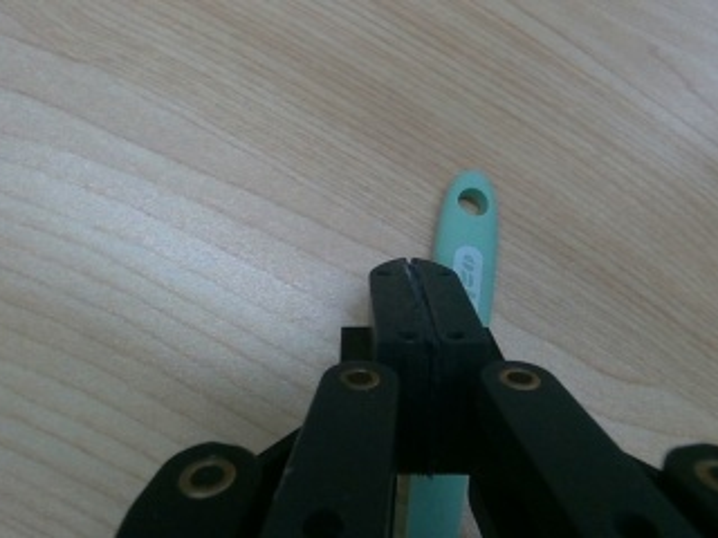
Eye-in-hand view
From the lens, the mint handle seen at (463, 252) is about 11.6 centimeters away.
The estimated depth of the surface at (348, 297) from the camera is 11.4 centimeters.
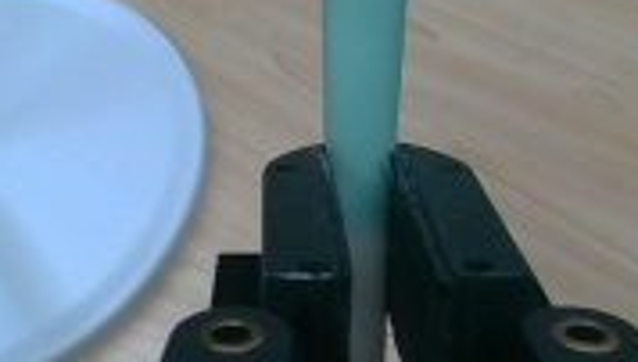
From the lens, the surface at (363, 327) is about 11.4 centimeters away.
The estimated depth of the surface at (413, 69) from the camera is 33.8 centimeters.
